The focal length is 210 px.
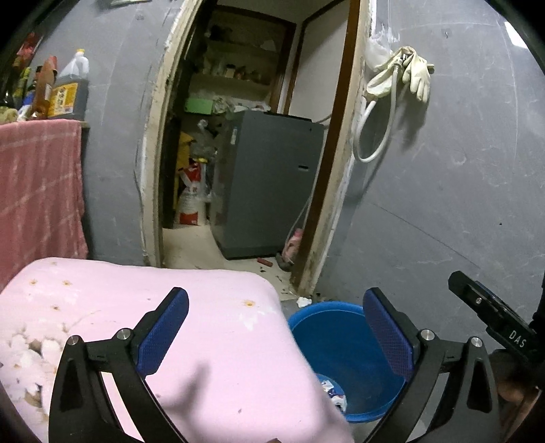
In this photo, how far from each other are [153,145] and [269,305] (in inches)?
22.33

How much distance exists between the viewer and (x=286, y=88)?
5.163 feet

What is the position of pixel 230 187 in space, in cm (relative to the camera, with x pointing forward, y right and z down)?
(103.6, -21.9, -21.4)

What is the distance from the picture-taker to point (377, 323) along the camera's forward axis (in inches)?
3.46

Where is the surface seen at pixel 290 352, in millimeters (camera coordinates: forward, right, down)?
(198, 18, 132)

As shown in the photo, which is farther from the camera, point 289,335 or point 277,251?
point 277,251

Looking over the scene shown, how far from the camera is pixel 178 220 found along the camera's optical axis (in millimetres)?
1504

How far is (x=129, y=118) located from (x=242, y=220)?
2.588 ft

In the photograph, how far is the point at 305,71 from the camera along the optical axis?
1.314m

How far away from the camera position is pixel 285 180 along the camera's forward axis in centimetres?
113.3

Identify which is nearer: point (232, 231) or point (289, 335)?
point (289, 335)

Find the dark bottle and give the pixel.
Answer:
(70, 92)

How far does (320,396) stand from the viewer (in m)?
0.148

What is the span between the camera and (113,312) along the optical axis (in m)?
0.181

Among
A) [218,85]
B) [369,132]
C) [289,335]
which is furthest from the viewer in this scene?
[218,85]

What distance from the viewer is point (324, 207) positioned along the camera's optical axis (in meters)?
0.880

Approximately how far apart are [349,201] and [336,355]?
62.5cm

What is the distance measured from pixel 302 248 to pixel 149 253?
696mm
